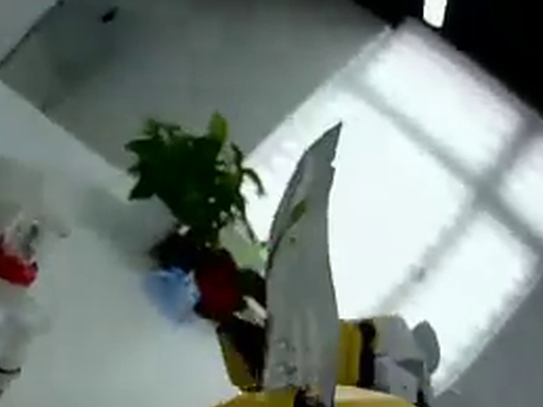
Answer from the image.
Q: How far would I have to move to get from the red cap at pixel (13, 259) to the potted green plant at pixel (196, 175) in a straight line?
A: Best guess: 0.84 meters.
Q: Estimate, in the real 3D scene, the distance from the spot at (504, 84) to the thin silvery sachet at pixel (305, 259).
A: The distance is about 2.79 meters.
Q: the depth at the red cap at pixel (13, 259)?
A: Estimated at 0.25 meters.
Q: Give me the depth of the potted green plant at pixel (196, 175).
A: Depth: 1.08 meters.
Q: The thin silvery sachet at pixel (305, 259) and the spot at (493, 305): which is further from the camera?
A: The spot at (493, 305) lies farther out.
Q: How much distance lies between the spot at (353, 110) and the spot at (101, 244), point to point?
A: Looks like 1.96 meters.
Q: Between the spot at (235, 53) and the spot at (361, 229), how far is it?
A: approx 1.36 meters
